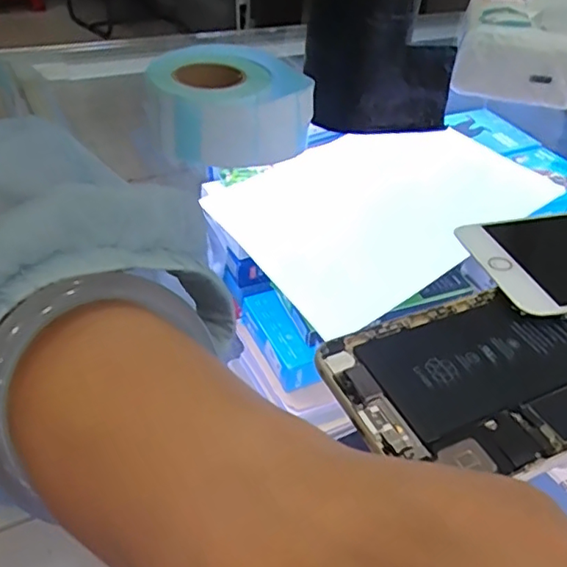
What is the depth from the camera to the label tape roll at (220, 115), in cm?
35.2
